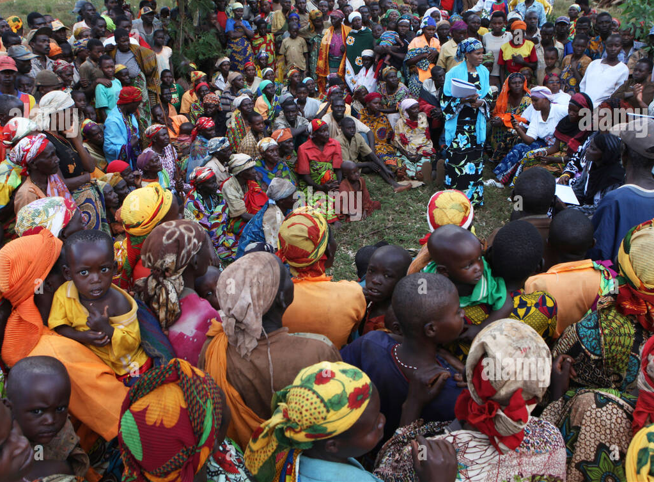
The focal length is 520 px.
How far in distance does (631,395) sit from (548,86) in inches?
255

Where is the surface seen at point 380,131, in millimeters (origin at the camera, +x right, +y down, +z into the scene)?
(872, -1776, 8397)

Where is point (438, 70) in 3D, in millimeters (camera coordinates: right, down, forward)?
(1869, -2852, 8623)

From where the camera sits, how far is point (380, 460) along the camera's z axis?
223 cm

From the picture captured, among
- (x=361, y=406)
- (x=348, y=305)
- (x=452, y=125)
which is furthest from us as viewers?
(x=452, y=125)

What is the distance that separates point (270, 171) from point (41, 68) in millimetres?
3952

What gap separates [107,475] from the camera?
7.83 feet

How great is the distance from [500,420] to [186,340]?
66.7 inches

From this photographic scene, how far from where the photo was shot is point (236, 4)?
10.8 meters

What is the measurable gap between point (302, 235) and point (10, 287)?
1.49 m

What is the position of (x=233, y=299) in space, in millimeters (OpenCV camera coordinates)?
(-415, 259, 2297)

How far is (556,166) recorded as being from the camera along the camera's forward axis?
703 centimetres

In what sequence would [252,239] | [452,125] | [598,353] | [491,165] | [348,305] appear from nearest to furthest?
1. [598,353]
2. [348,305]
3. [252,239]
4. [452,125]
5. [491,165]

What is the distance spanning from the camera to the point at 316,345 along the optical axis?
2.39 meters

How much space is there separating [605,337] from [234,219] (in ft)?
13.6

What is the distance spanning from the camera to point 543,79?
893 centimetres

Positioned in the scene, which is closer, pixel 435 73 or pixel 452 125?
pixel 452 125

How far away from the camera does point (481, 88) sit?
7.26m

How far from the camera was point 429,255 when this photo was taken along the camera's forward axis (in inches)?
115

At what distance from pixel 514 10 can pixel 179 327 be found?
1115 centimetres

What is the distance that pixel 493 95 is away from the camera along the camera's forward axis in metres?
8.89

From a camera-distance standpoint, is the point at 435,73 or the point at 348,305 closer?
the point at 348,305

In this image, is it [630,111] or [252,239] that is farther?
[630,111]
